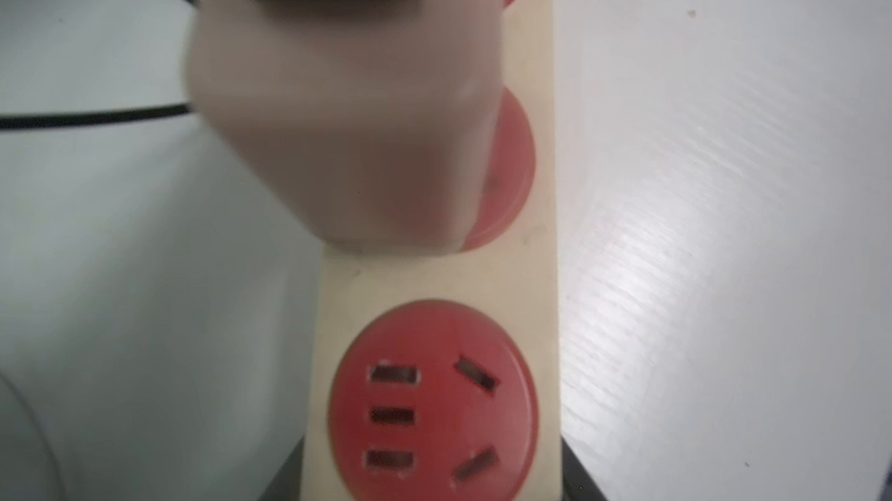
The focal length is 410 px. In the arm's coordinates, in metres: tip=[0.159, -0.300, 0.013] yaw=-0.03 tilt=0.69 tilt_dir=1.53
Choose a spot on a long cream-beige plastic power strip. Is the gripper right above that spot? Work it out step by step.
Long cream-beige plastic power strip: at (412, 276)
Where the gripper would land: (426, 434)
Offset right in the image ≈ -0.003 m
Offset up in the image ≈ 0.033 m
Image right, in the arm's axes = (cos(yaw), sin(yaw)) = (cos(-0.03), sin(-0.03)) = (1.000, -0.030)
Image up, in the arm's axes = (-sin(yaw), cos(yaw)) = (0.030, 1.000)
Move = offset right × image right + offset up × image up = -0.003 × (1.000, -0.030) + 0.033 × (0.030, 1.000) = (-0.002, 0.033) m
Goal = tip + move = (0.159, -0.300) + (-0.002, 0.033) = (0.157, -0.267) m
Length of the move = √((-0.002)² + 0.033²) = 0.033 m
Lined up (within 0.02 m)? 0.033 ≥ 0.02, so no
